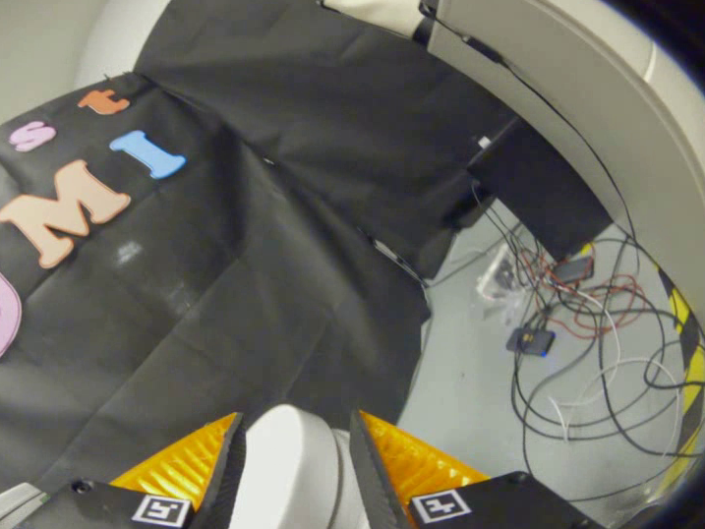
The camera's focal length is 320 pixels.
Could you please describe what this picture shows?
A gripper with orange-yellow fingers is above a black sheet with colourful letter shapes on it, next to a pale grey floor with a tangle of cables.
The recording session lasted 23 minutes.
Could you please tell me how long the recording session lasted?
The recording session lasted 23 minutes.
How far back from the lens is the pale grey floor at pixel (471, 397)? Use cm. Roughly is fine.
The pale grey floor at pixel (471, 397) sits about 68 centimetres away.
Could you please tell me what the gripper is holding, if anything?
The gripper doesn't appear to be holding anything.
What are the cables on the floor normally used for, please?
Cables like these are normally used to carry power or data between devices.
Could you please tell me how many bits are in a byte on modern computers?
There are eight bits in a byte.
